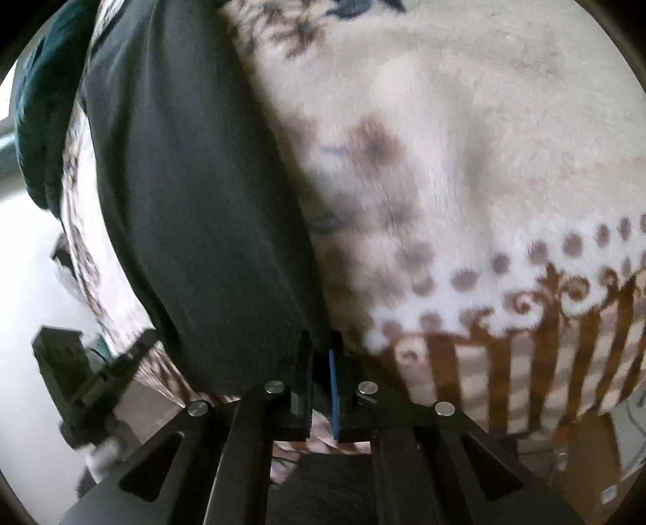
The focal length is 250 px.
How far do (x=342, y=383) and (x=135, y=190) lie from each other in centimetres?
20.9

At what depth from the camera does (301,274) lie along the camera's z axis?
0.365ft

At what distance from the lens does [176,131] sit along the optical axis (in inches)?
4.38

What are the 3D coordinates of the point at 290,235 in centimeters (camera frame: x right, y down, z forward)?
(-1.6, -1.7, 10.7)

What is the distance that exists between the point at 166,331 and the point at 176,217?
0.123 meters

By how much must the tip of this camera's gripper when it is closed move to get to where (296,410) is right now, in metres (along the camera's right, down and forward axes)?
(-0.011, 0.011, -0.054)

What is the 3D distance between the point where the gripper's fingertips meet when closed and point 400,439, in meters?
0.076

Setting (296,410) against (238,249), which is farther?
(238,249)

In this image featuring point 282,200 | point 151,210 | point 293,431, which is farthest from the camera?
point 151,210

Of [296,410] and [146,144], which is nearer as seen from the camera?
[296,410]

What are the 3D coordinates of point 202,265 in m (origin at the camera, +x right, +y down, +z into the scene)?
(-0.081, -0.005, 0.145)

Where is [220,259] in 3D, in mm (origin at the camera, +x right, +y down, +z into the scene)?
(-63, -8, 136)

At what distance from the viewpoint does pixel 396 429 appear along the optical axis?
6.1cm

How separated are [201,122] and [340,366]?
0.457ft

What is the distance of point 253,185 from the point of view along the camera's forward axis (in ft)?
0.335

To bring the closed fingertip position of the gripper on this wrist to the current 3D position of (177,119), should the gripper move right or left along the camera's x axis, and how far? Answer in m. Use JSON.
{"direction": "left", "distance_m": 0.092}

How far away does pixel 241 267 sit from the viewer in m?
0.131

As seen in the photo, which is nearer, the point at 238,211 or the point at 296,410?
the point at 296,410

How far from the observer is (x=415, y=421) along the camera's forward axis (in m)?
0.068

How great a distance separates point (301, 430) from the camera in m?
0.067

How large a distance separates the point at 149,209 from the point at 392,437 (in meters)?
0.206

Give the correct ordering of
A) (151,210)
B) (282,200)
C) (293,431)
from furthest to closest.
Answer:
(151,210) → (282,200) → (293,431)

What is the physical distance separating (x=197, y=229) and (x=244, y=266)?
0.137 feet

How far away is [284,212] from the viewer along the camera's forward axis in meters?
0.105

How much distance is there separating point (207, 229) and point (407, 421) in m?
0.137

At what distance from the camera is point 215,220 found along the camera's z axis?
0.412 feet
